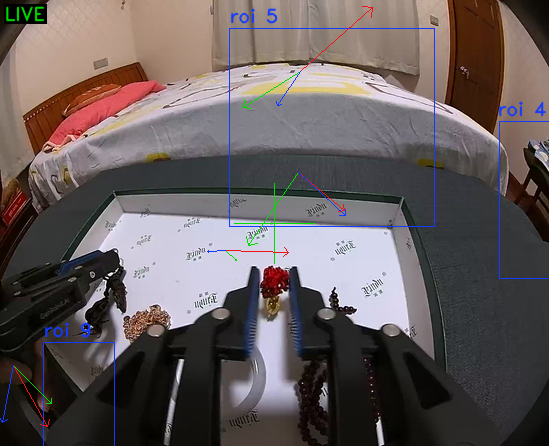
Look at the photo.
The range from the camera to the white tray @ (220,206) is 200 mm.
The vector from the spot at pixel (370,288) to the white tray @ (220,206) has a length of 151 mm.
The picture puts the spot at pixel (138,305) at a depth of 142 mm.
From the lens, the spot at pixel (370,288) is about 140 mm away.
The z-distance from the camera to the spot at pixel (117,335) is 120 mm.
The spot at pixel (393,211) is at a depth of 167 mm.
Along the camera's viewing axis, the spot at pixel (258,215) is 198 mm out.
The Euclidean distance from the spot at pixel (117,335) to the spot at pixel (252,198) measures 174 mm.
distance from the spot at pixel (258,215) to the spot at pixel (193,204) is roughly 70 mm
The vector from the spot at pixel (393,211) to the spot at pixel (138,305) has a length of 235 mm.
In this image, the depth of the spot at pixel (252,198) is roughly 188 mm.
